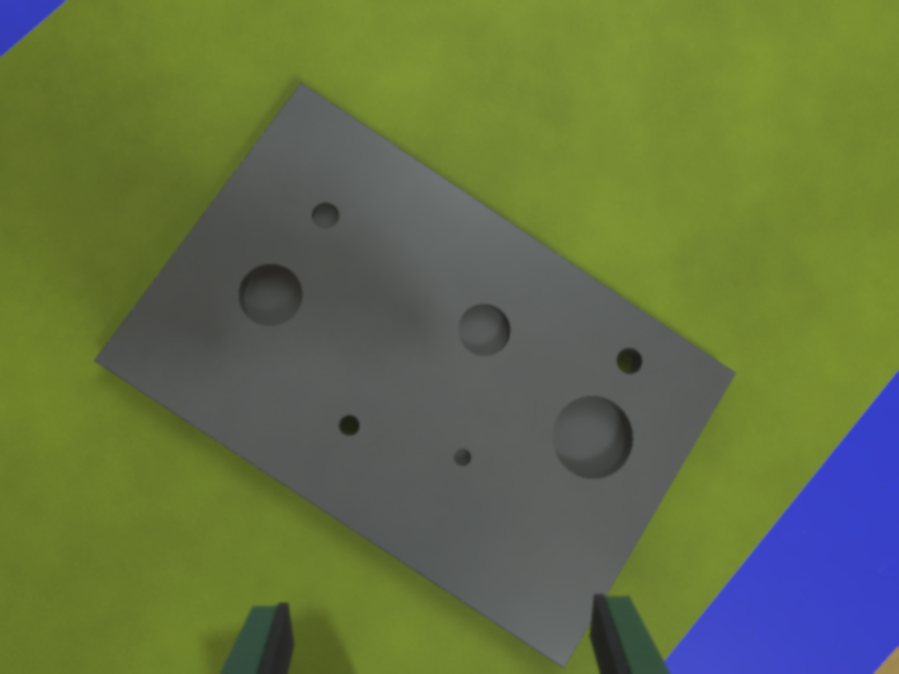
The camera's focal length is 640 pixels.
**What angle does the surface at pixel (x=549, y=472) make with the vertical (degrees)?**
90

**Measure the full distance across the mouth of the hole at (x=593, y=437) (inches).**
1

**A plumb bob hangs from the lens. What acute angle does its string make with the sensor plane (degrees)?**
82

